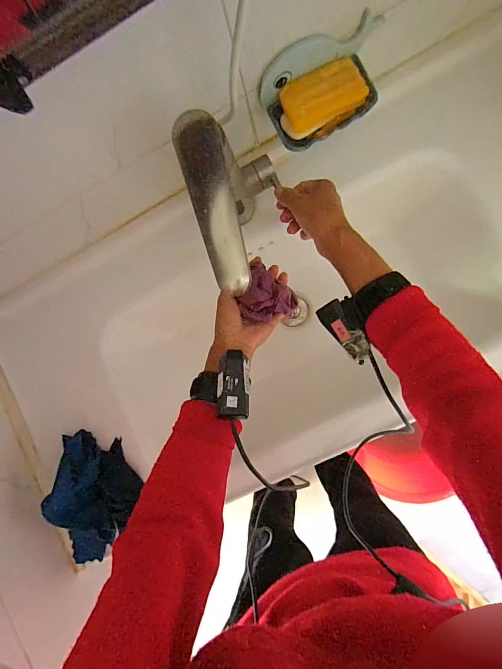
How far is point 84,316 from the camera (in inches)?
23.50

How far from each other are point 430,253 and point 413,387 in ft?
1.185

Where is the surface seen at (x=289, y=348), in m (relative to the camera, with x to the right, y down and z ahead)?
(0.075, 0.027, 0.672)

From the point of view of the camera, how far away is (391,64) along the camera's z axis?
513 mm

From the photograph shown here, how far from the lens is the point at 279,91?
431 millimetres

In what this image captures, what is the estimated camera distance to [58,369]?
606 millimetres

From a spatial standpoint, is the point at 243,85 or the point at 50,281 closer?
the point at 243,85

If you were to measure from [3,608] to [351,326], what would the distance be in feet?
1.899

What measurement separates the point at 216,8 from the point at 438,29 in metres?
0.378

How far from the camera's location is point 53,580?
0.536m

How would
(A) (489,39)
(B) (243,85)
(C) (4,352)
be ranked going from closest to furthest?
(B) (243,85) < (A) (489,39) < (C) (4,352)

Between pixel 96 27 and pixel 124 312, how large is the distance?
39.6cm

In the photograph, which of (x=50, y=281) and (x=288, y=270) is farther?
(x=288, y=270)

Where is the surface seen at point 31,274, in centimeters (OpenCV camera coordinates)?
(-35.9, -9.9, 58.0)

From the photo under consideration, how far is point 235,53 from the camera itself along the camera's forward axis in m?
0.301

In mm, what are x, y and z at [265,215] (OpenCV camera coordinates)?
(24, -193, 567)

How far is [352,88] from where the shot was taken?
42.4 cm

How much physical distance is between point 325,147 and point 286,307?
1.028 ft

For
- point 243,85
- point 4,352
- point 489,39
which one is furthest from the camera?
point 4,352

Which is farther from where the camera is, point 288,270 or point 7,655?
point 288,270

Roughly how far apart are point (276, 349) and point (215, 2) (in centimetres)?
49.3

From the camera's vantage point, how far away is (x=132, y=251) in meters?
0.583

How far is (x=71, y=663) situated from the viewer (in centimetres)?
22.5
